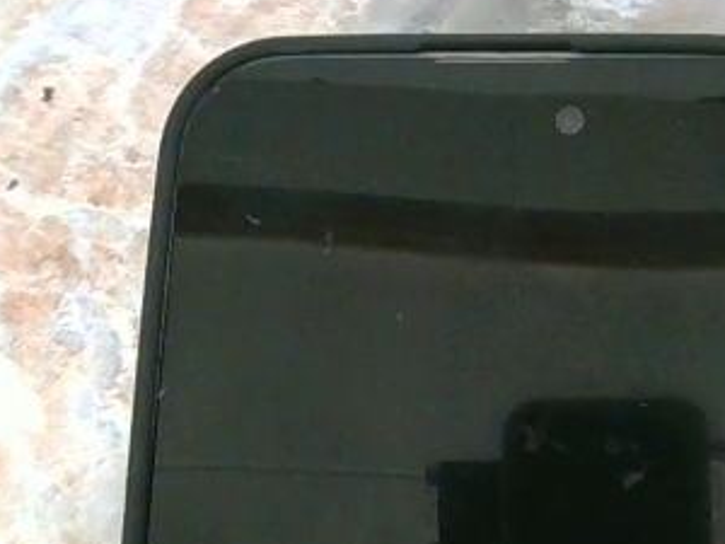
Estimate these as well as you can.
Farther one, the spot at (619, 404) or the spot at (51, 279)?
spot at (51, 279)
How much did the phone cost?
Can't tell from the photo.
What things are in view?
A dark phone in a black case is lying on a patterned, stone-like surface.
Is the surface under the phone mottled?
Yes, it has a mottled pattern.
